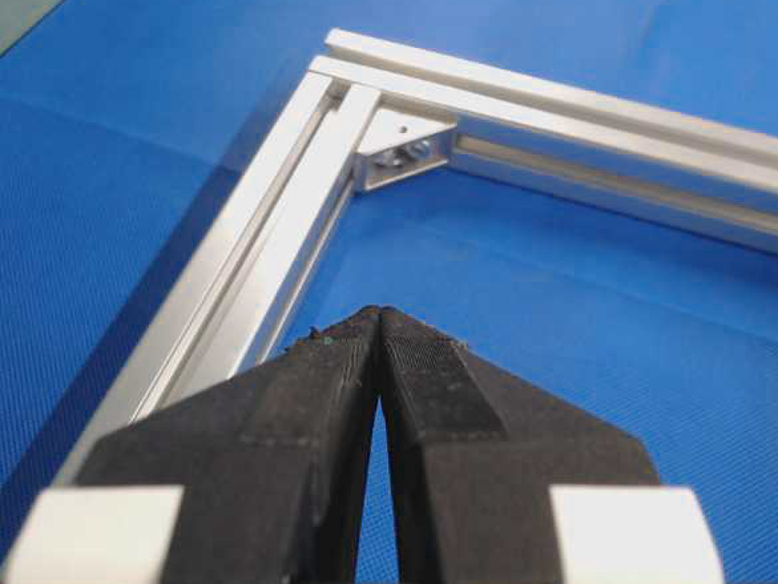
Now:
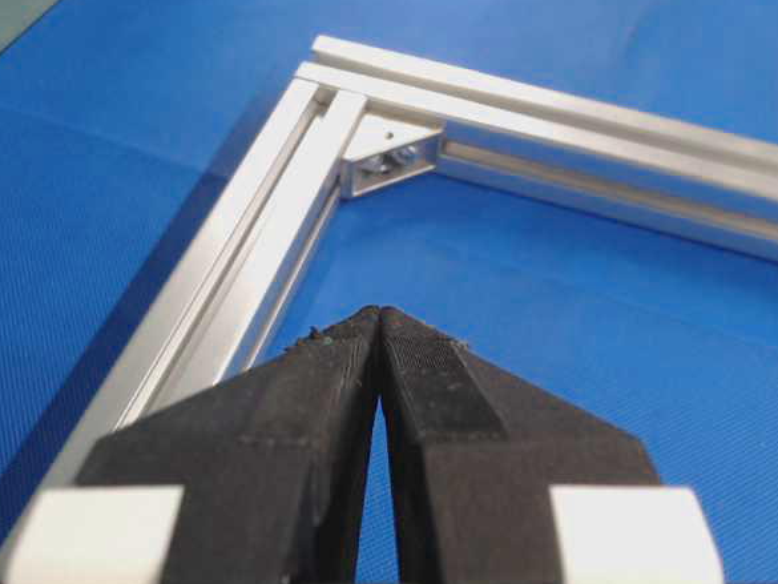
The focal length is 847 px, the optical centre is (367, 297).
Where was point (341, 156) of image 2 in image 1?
[354, 150]
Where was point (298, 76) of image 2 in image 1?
[311, 70]
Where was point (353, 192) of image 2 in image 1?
[366, 186]
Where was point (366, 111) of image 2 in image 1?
[380, 105]
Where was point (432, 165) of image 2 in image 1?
[446, 160]
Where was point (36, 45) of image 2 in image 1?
[49, 38]
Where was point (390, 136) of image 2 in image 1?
[404, 130]
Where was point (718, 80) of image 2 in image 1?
[730, 78]
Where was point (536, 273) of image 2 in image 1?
[548, 269]
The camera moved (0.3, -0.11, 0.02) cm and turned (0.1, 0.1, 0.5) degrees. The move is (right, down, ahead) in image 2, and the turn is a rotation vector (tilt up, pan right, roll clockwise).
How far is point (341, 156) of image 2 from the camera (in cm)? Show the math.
Match in image 1: (354, 150)
Lens distortion: small
Without the rotation = (354, 150) rotated by (-0.1, -0.1, -0.5) degrees = (351, 152)
Shift in x = 351 - 341 = 10 px
Pixels from centre = 351 - 367 = -16 px
Depth = (focal length * move right - pixels from centre * move ahead) / shift = (847 * 0.3 - (-16) * 0.02) / 10 = (254.1 - (-0.32)) / 10 = 254.42 / 10 = 25.4 cm
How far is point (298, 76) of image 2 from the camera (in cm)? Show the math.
Match in image 1: (311, 70)
Lens distortion: small
Without the rotation = (311, 70) rotated by (-0.1, -0.1, -0.5) degrees = (308, 72)
Shift in x = 308 - 298 = 10 px
Pixels from centre = 308 - 367 = -59 px
Depth = (focal length * move right - pixels from centre * move ahead) / shift = (847 * 0.3 - (-59) * 0.02) / 10 = (254.1 - (-1.18)) / 10 = 255.28 / 10 = 25.5 cm
